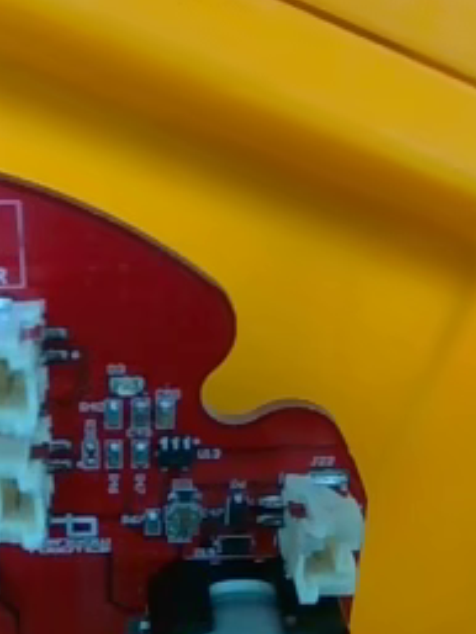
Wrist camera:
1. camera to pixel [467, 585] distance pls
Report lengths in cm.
20.0 centimetres
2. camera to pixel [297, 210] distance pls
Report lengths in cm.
22.1 centimetres
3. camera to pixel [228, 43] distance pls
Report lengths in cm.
14.5 centimetres
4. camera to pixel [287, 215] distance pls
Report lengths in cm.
22.1 centimetres
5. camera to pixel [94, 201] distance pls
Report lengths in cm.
21.1 centimetres
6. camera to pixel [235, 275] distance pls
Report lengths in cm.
22.2 centimetres
